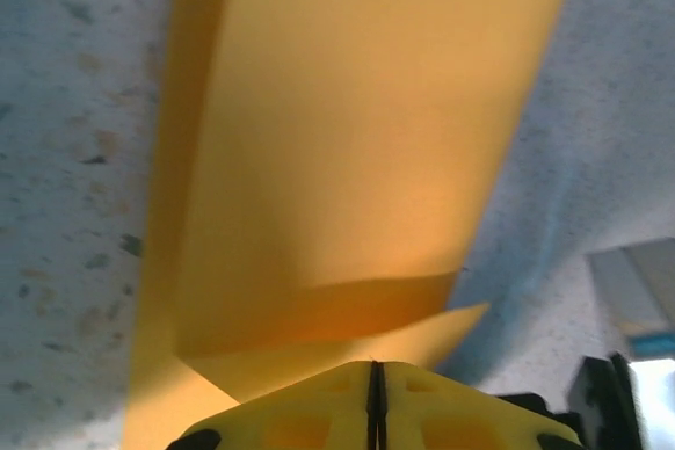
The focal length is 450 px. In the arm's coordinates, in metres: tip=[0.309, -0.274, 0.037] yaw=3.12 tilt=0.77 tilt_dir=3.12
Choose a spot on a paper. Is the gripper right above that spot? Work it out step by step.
Paper: pixel (349, 149)
Spot straight below the gripper: (301, 321)
Gap right in the image ≈ 0.016 m
Gap up in the image ≈ 0.040 m
Image right, in the arm's axes = (cos(yaw), sin(yaw)) = (cos(3.12), sin(3.12)) = (-1.000, 0.022)
Image up, in the arm's axes = (-sin(yaw), cos(yaw)) = (-0.022, -1.000)
Move = gap right × image right + gap up × image up = 0.016 × (-1.000, 0.022) + 0.040 × (-0.022, -1.000) = (-0.017, -0.040) m
Target = tip + move = (0.309, -0.274) + (-0.017, -0.040) = (0.292, -0.314) m
Length of the move = √((-0.017)² + (-0.040)²) = 0.043 m
Lined up (within 0.02 m)? 0.043 ≥ 0.02, so no
